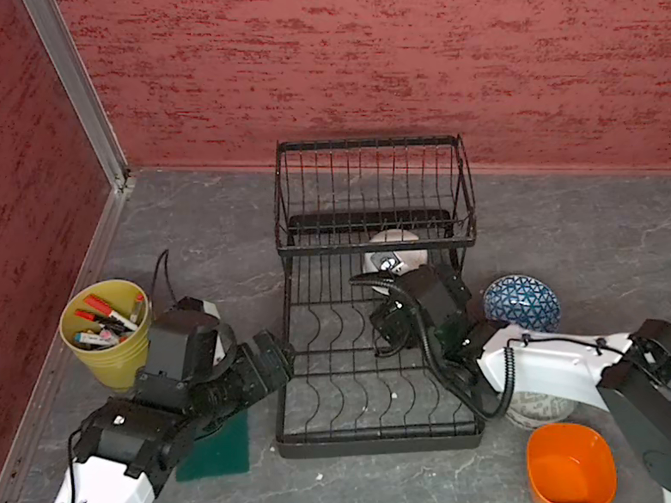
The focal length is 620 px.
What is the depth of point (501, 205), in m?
1.205
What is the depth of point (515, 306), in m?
0.982
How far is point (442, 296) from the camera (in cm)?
73.4
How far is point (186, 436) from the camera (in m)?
0.577
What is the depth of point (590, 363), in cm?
56.0
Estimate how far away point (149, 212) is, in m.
1.174
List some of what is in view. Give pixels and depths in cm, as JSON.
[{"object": "red handled tool in cup", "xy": [107, 319], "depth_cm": 89.0}, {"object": "green sponge cloth", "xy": [222, 450], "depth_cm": 87.8}]
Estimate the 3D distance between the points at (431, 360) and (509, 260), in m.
0.431
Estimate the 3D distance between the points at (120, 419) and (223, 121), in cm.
73.6
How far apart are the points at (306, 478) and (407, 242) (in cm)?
36.0
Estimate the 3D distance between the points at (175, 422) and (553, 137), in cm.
89.7
